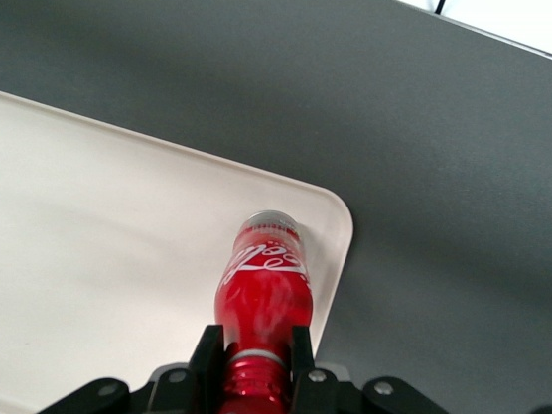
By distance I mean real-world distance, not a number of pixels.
Operator: dist the spot at pixel [435, 182] to the spot at pixel [9, 327]?
Robot: 39.0 centimetres
Operator: Find the distance between the spot at pixel [197, 363] and the spot at pixel [224, 151].
Robot: roughly 23.2 centimetres
Operator: The spot at pixel [197, 363] and the spot at pixel [224, 151]: which is further from the camera?
Robot: I think the spot at pixel [224, 151].
Operator: What distance separates the spot at pixel [9, 327] from the camera?
Robot: Depth: 32.8 centimetres.
Operator: How far is the spot at pixel [174, 332] to the spot at pixel [499, 153]?
Robot: Close to 32.0 centimetres.
